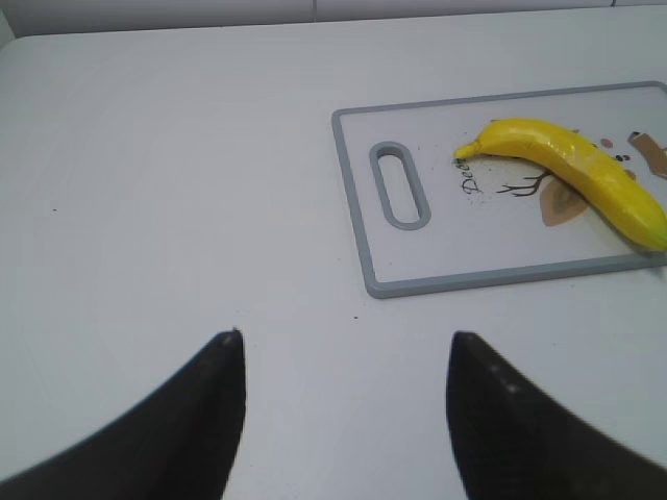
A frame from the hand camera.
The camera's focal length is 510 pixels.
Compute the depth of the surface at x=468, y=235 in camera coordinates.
42.6 centimetres
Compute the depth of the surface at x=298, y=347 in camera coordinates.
37.1 centimetres
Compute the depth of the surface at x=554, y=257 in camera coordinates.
41.2 centimetres
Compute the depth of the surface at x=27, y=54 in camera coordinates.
61.2 centimetres
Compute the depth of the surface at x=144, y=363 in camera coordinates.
36.4 centimetres
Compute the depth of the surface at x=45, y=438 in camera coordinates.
33.2 centimetres
